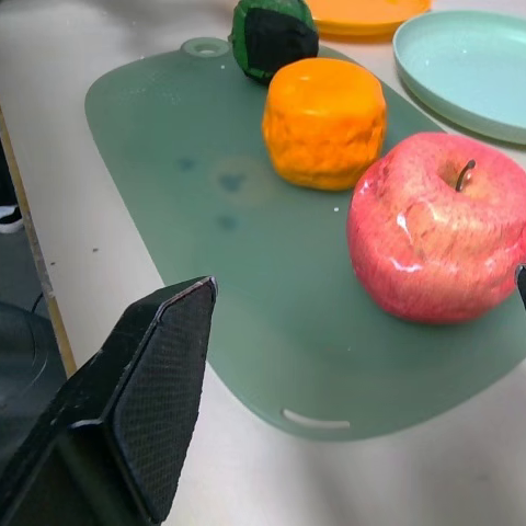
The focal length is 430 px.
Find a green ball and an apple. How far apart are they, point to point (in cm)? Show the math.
Green ball: at (275, 33), depth ~ 27.9 cm
Apple: at (443, 216), depth ~ 15.8 cm
Gap across the image ~ 15.2 cm
Depth gap = 27.9 - 15.8 = 12.1 cm
Total distance = sqrt(gap across the image**2 + depth gap**2) = sqrt(15.2**2 + 12.1**2) = 19.4 cm
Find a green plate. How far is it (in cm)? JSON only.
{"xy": [328, 367], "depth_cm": 18.3}
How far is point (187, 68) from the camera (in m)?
0.325
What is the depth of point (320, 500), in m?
0.153
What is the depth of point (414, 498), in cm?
15.7
